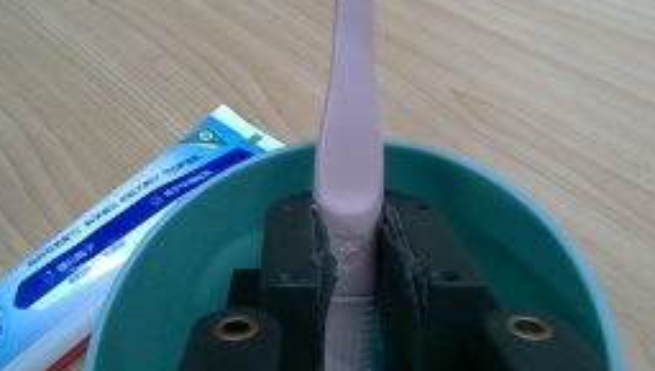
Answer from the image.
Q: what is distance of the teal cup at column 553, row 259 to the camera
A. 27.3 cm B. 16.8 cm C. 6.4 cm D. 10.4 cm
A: D.
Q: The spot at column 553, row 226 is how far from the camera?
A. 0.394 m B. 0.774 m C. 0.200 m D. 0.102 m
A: D.
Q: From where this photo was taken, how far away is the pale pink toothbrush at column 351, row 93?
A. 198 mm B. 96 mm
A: B.
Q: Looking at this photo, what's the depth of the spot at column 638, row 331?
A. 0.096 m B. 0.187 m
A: B.
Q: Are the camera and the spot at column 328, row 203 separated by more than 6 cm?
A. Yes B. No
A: A.
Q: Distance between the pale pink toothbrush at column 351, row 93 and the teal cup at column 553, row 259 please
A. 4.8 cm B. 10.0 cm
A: A.
